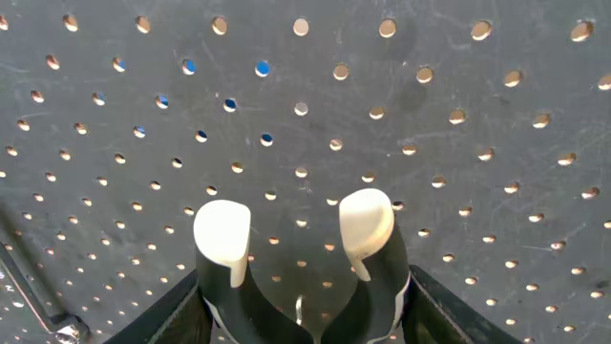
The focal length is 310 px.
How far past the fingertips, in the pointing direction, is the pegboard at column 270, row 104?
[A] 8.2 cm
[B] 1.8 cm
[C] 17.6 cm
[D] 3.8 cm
D
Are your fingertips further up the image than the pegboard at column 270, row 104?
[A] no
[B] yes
A
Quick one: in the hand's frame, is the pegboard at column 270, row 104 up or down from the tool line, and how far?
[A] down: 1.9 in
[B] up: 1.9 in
B
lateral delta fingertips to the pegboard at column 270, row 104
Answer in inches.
left: 0.5 in
